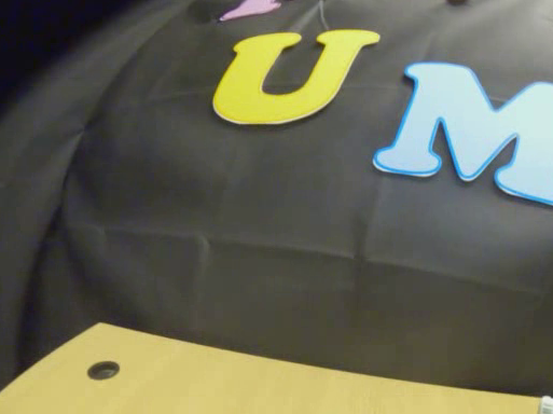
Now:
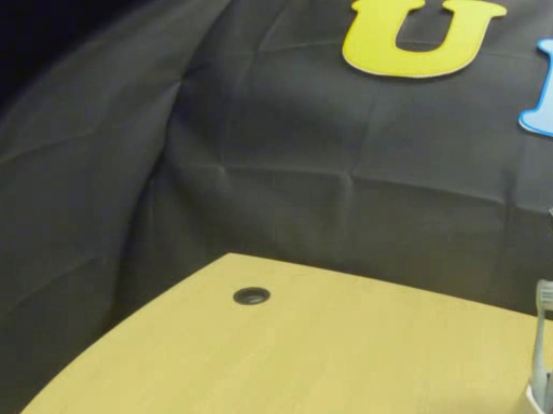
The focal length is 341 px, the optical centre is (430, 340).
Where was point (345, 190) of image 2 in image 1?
[201, 252]
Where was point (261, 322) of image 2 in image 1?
[112, 397]
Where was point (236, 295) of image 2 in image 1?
[90, 370]
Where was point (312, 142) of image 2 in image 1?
[174, 203]
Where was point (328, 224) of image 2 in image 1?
[187, 289]
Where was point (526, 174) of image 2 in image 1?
[378, 221]
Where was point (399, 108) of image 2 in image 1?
[253, 161]
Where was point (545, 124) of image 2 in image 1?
[401, 161]
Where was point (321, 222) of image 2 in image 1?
[181, 287]
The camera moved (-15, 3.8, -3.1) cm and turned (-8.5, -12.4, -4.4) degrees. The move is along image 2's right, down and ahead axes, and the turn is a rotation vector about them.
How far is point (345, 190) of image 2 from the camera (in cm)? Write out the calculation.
Match in image 1: (201, 252)
Lens distortion: too large to triangulate
Depth ≈ 67.8 cm
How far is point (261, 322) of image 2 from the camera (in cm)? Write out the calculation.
Match in image 1: (112, 397)
Lens distortion: too large to triangulate
Depth ≈ 42.6 cm
